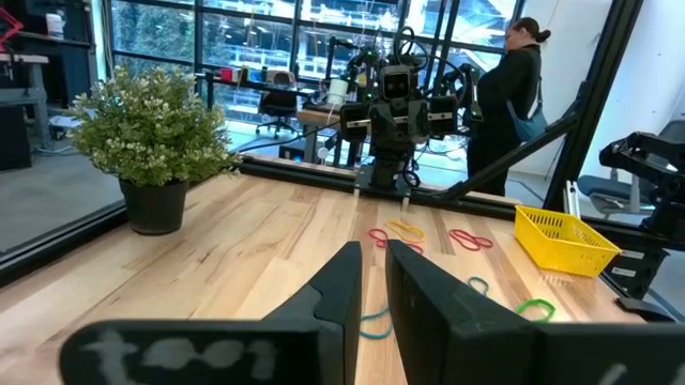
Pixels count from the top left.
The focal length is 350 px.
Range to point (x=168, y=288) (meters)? 0.38
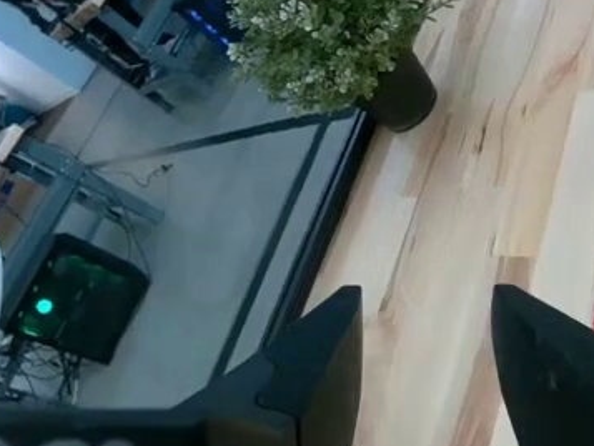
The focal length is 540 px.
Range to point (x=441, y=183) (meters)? 0.47
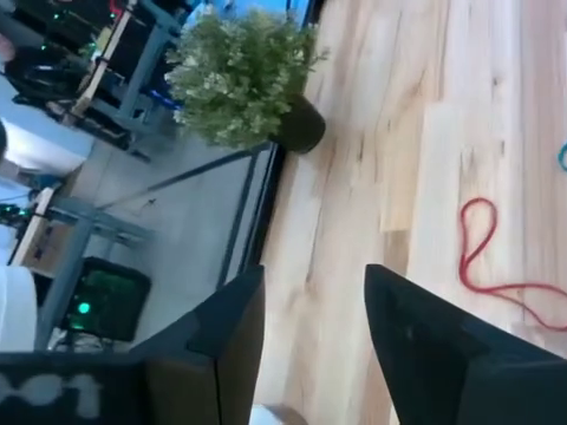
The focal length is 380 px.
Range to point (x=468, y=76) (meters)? 0.40
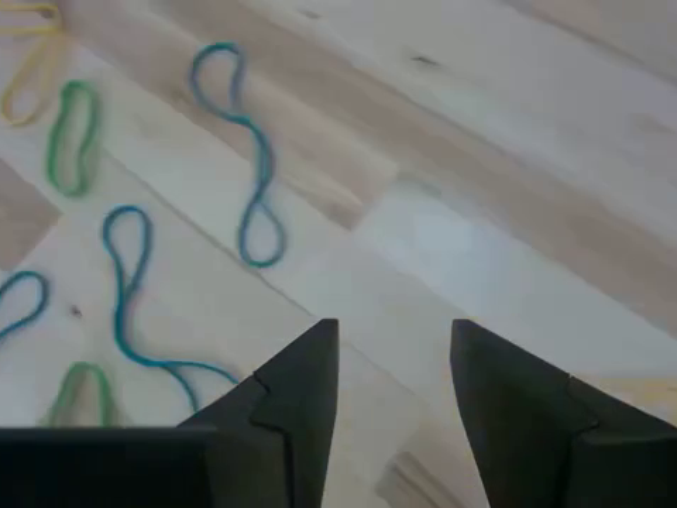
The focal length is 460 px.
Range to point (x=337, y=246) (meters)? 0.23
